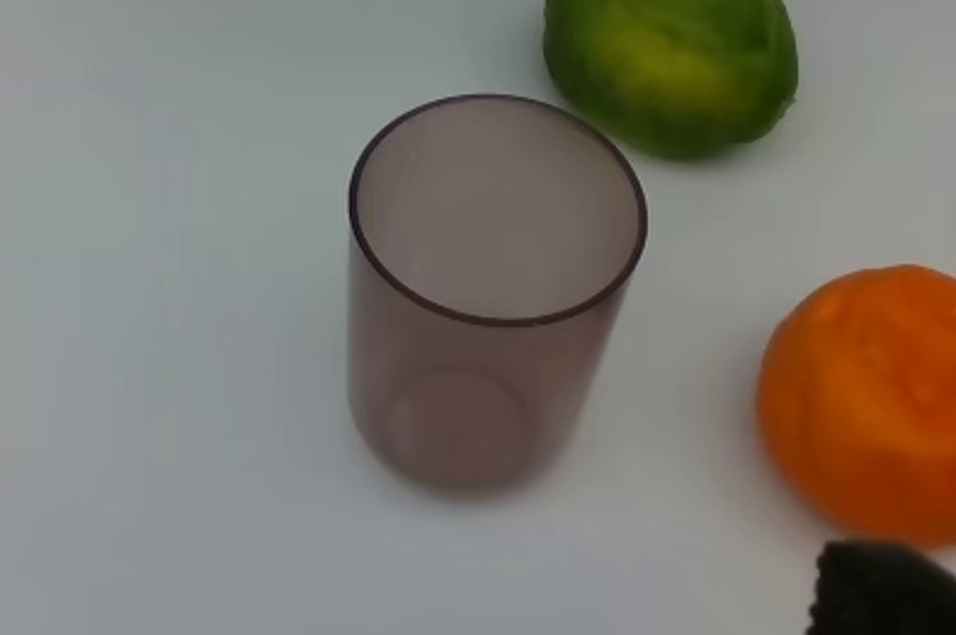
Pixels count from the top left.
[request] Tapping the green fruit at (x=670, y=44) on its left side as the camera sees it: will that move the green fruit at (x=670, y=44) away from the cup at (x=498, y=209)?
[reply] yes
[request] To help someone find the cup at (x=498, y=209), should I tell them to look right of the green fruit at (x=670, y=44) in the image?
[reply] no
